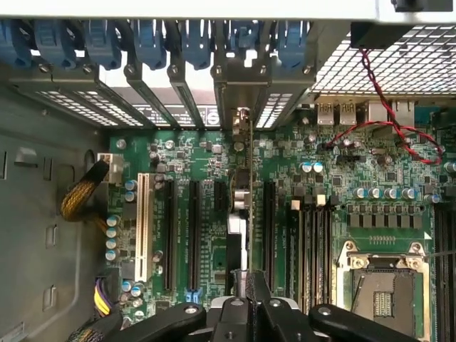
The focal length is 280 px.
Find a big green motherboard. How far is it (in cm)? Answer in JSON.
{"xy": [339, 217], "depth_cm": 23.4}
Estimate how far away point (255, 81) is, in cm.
13.0
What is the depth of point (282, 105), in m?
0.16
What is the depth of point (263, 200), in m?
0.23
